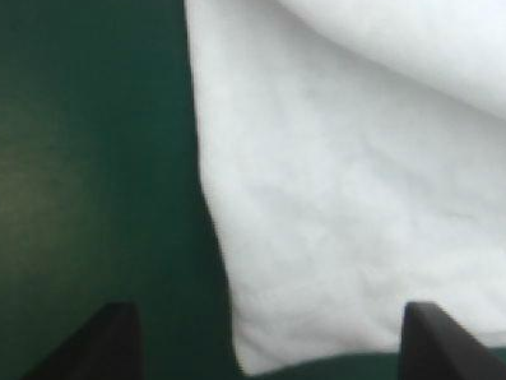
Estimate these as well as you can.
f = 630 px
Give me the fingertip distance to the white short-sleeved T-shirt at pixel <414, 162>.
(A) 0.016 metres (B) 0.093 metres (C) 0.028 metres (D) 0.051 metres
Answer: D
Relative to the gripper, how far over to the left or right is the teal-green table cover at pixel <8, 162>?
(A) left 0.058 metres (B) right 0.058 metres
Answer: A
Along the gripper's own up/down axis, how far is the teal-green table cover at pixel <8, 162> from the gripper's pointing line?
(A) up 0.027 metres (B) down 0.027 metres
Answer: A
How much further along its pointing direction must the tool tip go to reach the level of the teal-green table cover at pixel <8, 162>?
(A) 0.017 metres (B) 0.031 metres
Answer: B
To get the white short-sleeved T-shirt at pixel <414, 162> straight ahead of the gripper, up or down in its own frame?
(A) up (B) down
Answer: A
